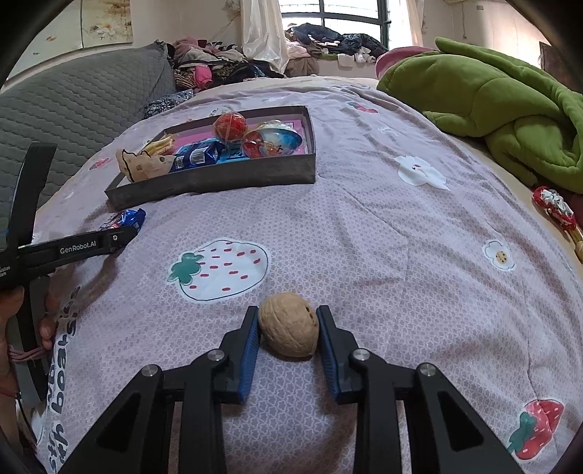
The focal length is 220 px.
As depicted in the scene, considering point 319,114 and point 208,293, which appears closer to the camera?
point 208,293

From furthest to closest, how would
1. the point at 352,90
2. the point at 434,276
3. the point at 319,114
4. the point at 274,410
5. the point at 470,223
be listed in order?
the point at 352,90
the point at 319,114
the point at 470,223
the point at 434,276
the point at 274,410

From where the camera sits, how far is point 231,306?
0.428 ft

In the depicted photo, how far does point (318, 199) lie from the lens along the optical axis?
0.21 meters

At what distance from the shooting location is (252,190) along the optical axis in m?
0.23

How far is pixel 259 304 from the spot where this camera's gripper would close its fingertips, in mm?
20

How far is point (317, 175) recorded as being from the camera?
9.44 inches

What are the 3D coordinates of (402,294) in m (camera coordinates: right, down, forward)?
(0.072, 0.025, 0.128)

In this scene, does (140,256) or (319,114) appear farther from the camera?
(319,114)

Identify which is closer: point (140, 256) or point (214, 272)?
point (214, 272)

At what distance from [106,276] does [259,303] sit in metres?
0.16

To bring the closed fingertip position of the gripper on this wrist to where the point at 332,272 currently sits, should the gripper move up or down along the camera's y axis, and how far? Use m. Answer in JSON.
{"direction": "up", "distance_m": 0.025}

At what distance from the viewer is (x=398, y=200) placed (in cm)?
19.4

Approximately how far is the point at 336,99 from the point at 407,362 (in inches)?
23.54

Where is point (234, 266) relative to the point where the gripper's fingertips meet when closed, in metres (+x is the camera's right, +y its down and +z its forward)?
(-0.039, -0.029, 0.023)

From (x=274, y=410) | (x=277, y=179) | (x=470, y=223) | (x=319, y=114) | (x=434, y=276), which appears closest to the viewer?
(x=274, y=410)

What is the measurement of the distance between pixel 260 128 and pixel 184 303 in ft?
0.67

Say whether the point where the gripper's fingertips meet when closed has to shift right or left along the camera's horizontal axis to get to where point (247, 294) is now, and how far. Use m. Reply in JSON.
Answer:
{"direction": "left", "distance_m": 0.027}

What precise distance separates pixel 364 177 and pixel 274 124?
12.1 cm

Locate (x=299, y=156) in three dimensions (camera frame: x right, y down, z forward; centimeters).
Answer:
(1.0, -10.2, 21.7)

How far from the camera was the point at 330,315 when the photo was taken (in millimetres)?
103

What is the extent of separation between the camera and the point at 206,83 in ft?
3.99

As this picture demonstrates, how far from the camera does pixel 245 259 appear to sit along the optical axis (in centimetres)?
15.7

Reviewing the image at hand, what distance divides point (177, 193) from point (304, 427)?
27.0 centimetres

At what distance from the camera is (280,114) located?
36.5 centimetres

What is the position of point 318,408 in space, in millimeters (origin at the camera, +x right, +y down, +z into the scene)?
(14, 72, 86)

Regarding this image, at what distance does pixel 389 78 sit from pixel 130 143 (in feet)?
2.61
